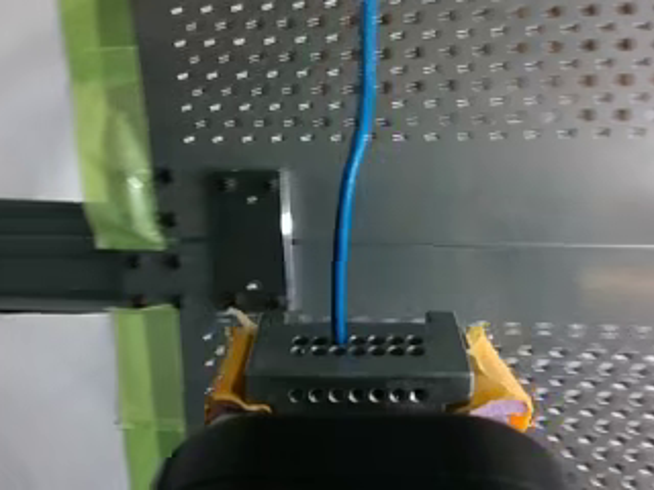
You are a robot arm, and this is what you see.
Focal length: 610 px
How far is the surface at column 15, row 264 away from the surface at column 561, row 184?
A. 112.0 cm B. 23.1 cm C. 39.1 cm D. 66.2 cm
C
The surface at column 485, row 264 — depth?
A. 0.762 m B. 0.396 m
B
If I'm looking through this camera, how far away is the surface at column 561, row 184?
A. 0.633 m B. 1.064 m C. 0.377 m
C
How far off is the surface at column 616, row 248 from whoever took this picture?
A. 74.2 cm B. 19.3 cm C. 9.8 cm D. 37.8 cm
D
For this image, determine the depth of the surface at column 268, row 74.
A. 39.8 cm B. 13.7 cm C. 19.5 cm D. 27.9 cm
A
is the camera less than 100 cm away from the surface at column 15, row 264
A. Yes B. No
A
